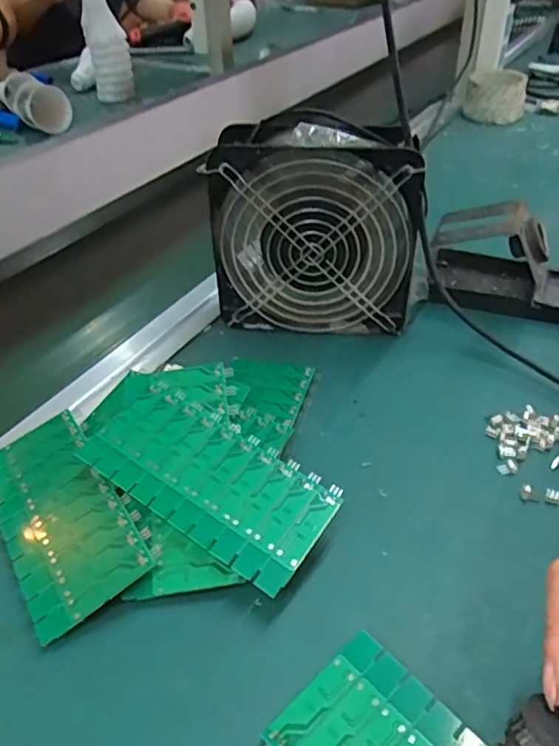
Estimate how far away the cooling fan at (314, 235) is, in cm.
45.2
